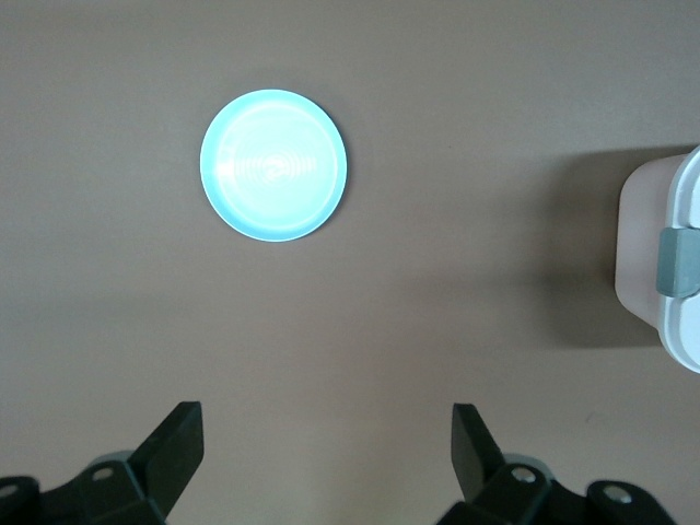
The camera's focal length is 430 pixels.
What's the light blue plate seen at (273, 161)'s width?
Maybe 18.4 cm.

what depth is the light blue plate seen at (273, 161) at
Looks like 53.6 cm.

